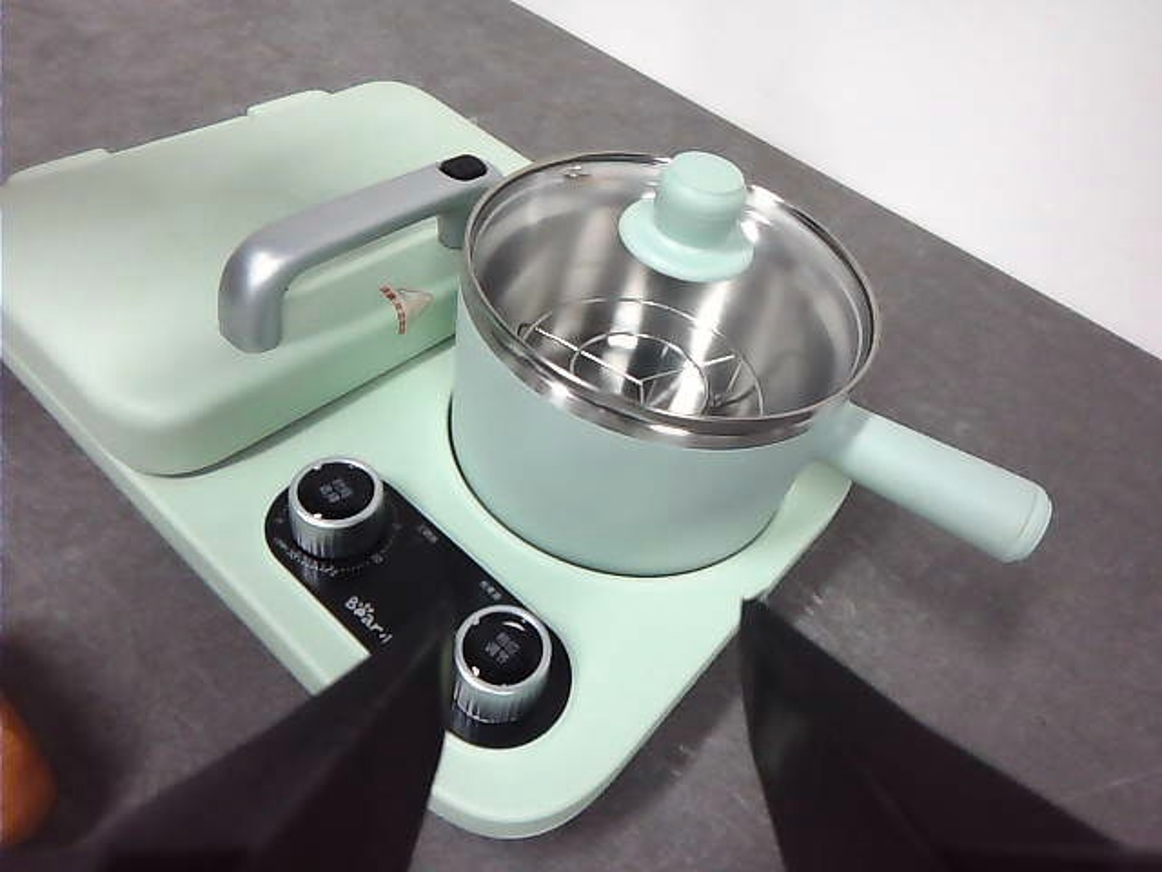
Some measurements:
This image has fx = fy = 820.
- need width of the lid at <659, 295>
- That'd be about 9.8 cm.
- How long is the lid at <659, 295> from one end to the other?
- close to 14.8 cm
- Let me know the depth of the grey handle at <304, 240>.
- 30.6 cm or so.
